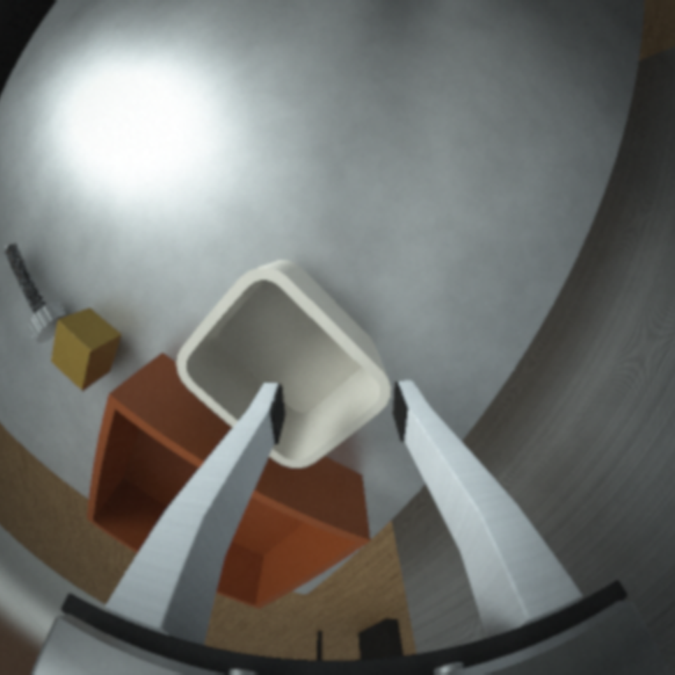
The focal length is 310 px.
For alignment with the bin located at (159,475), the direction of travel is left.
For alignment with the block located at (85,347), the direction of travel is left.
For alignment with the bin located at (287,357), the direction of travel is left.
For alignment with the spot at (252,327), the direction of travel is left.
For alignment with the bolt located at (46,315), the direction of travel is left.
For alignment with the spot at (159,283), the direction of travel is left.
